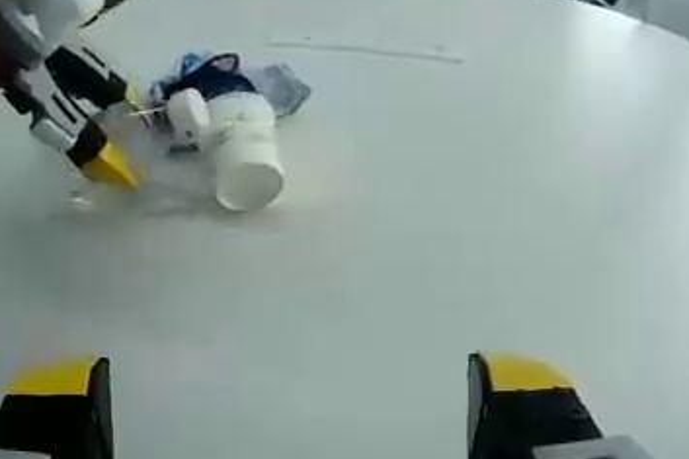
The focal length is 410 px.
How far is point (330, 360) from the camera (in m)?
0.230
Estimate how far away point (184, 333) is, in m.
0.249
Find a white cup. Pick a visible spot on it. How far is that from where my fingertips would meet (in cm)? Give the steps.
Where the fingertips would meet: pixel (319, 355), depth ~ 12.8 cm
White cup: pixel (243, 149), depth ~ 30.3 cm
Forward = object depth - fingertip depth = 30.3 - 12.8 = 17.5 cm
Right of the fingertips ~ -4.3 cm
Down from the fingertips ~ -8.3 cm
Straight-line distance = sqrt(forward**2 + right**2 + down**2) = sqrt(17.5**2 + (-4.3)**2 + (-8.3)**2) = 19.8 cm
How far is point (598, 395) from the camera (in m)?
0.181
